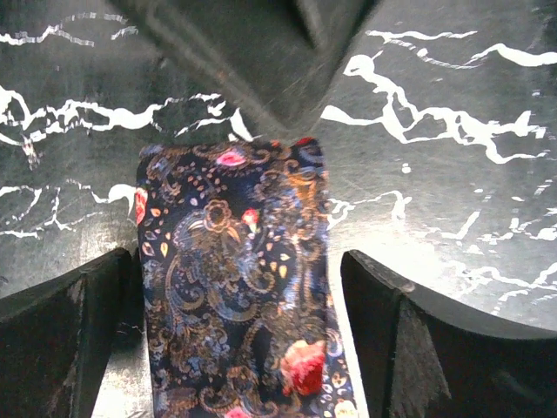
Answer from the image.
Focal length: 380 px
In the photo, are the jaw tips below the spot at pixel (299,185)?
Yes.
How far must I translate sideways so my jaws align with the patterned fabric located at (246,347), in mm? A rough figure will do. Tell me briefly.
Best guess: 5 millimeters right.
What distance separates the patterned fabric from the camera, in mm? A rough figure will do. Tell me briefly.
About 119 millimeters from the camera.
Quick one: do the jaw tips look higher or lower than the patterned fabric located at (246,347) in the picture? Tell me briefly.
In the picture, the jaw tips appear higher than the patterned fabric located at (246,347).
